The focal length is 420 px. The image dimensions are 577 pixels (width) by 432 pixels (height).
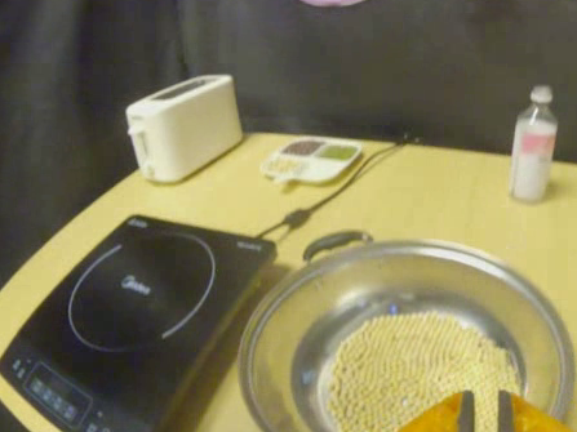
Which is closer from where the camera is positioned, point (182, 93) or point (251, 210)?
point (251, 210)

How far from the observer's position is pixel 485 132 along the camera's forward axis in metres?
0.705

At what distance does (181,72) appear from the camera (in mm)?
949

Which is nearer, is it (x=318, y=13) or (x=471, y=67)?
(x=471, y=67)

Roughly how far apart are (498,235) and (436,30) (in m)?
0.438

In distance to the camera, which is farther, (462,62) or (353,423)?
(462,62)

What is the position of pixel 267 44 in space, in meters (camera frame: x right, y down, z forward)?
(-0.080, -0.409, 0.846)

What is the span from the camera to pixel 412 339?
0.375 m

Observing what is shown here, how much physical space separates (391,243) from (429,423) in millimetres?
306

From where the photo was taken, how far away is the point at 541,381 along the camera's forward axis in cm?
26.3

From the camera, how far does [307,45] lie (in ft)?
2.636

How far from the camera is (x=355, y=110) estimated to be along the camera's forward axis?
84.0cm

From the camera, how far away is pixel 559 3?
485 millimetres

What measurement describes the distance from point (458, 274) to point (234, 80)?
76.9cm

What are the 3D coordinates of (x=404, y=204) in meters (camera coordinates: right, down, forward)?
(0.176, -0.020, 0.611)

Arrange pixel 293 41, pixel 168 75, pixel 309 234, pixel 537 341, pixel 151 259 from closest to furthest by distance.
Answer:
pixel 537 341, pixel 151 259, pixel 309 234, pixel 293 41, pixel 168 75

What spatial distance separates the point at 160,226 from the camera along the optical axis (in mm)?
557

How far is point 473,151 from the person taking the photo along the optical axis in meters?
0.744

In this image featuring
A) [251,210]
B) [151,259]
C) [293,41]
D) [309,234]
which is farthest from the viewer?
[293,41]

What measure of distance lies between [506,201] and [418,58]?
1.159 ft

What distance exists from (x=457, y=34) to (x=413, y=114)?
0.203 meters

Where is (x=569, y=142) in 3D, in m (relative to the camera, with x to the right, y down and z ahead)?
(0.498, -0.164, 0.615)

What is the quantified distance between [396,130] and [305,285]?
1.769ft
